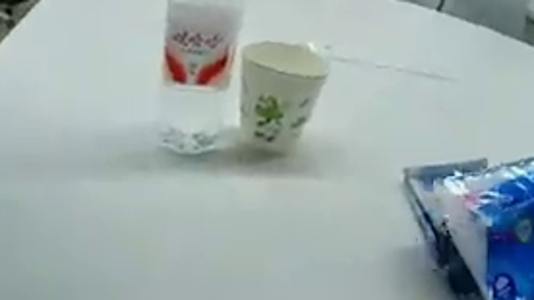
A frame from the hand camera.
Is the white paper cup narrower than 13 centimetres or not?
(1) No
(2) Yes

(2)

If someone slid the bottle over to the white paper cup, would it travel up or down in the frame?
(1) down
(2) up

(1)

